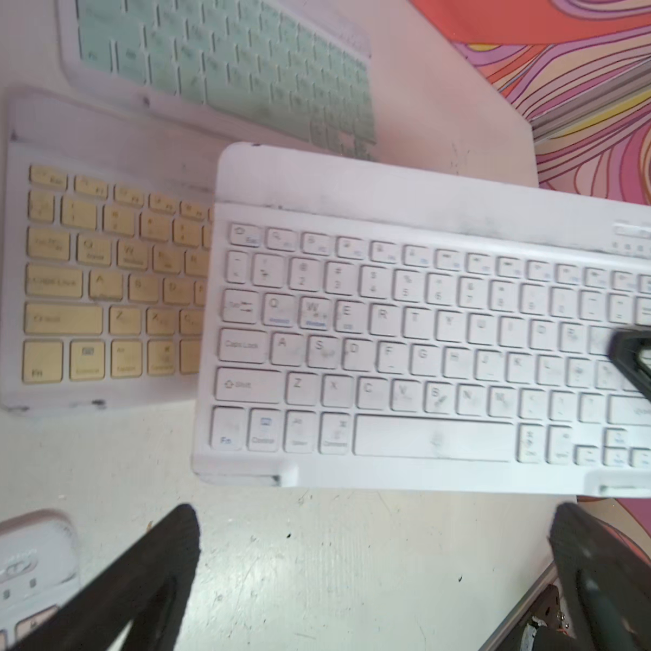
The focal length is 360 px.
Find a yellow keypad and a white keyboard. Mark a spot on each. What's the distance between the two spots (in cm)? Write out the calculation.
Yellow keypad: at (117, 242), depth: about 19.7 cm
White keyboard: at (407, 353), depth: about 17.6 cm
Offset in the image plane: about 16.4 cm
Depth offset = 19.7 - 17.6 = 2.1 cm
Total distance = sqrt(offset in the image plane^2 + depth offset^2) = sqrt(16.4^2 + 2.1^2) = 16.5 cm
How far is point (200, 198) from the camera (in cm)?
23.0
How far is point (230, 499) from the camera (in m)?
0.225
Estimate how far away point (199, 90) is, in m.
0.233
